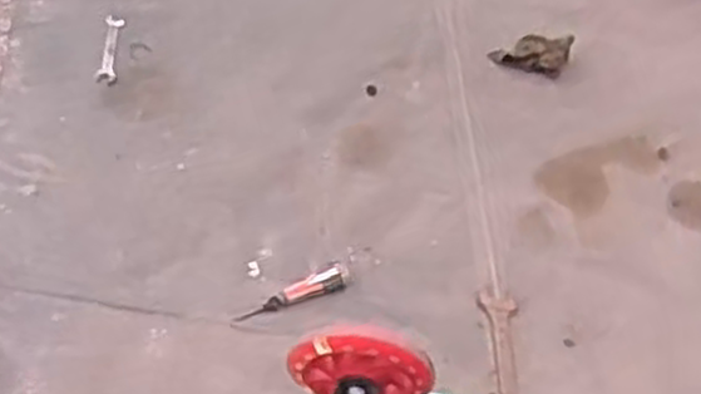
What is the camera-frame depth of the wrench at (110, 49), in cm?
178.5
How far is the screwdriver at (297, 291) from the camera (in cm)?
151.1
